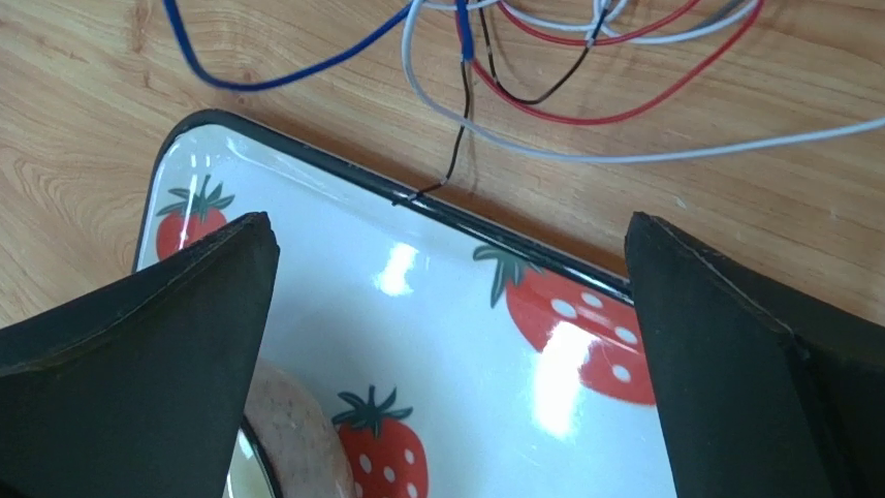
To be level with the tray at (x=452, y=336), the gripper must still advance 0.9 in.
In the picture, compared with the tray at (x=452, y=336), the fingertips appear higher.
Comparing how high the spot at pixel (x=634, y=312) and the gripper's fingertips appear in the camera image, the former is lower.
